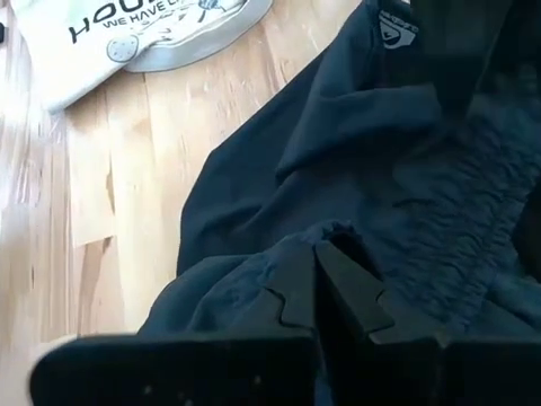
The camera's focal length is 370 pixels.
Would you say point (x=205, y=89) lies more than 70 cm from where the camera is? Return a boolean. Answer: False
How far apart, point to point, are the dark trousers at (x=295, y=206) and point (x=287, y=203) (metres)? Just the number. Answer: 0.006
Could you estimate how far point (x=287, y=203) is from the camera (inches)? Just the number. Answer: 10.0
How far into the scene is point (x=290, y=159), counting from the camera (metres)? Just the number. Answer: 0.257
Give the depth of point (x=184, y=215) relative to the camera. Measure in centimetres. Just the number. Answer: 28.3
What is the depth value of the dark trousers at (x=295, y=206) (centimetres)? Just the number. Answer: 25.3
